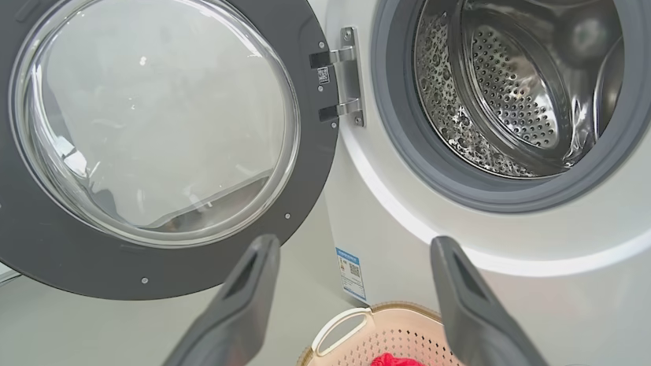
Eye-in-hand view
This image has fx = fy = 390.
> Is the spot at [47, 3] in excess of 20 cm from the lens? Write 1 for yes and 0 for no.
1
> Please report the distance between the lens and the spot at [139, 83]. Give it in centimetres. No need to be exact. Digits only.
39
> Measure the straight-line distance from the spot at [47, 3] to the spot at [188, 252]. Give it in centimetres. No need to be exact. Digits only.
27
> Find the distance between the spot at [188, 252] and the camera. Give it in centimetres. No need to be exact. Digits only.
46
> Does the spot at [228, 224] lie beyond 100 cm of the camera? Write 1 for yes and 0 for no.
0
> Can you measure the spot at [142, 207] to the spot at [54, 234]? Give it in centimetres. No need to be exact. Digits only.
8
> Distance of the spot at [54, 234] from the lens? Give it in centimetres. No need to be exact. Digits only.
38
